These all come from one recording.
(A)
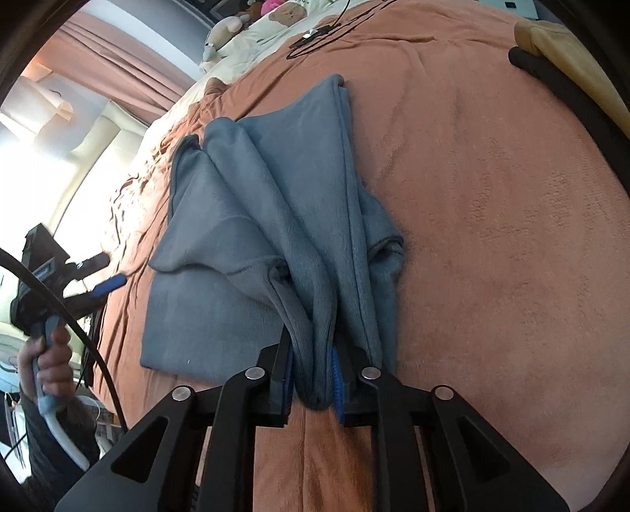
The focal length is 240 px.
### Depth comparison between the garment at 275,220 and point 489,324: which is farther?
the garment at 275,220

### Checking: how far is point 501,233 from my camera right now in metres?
~0.126 m

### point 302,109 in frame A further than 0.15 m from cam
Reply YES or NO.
YES

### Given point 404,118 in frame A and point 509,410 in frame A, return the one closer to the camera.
point 509,410 in frame A

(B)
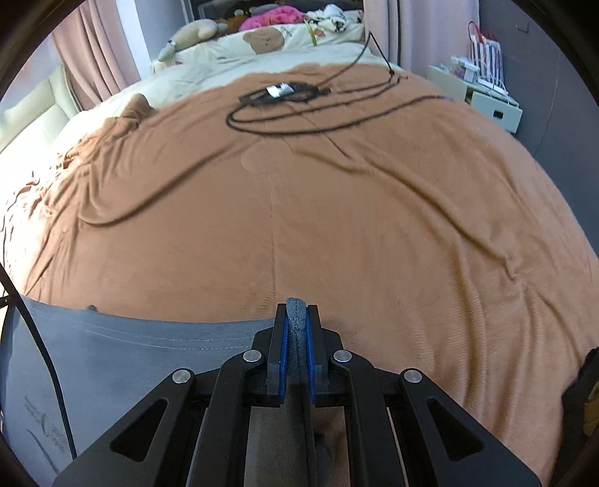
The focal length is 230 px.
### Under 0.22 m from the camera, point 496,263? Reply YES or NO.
YES

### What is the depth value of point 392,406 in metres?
~0.063 m

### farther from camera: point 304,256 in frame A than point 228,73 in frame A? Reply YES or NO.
NO

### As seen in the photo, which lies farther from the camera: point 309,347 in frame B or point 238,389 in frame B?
point 309,347 in frame B

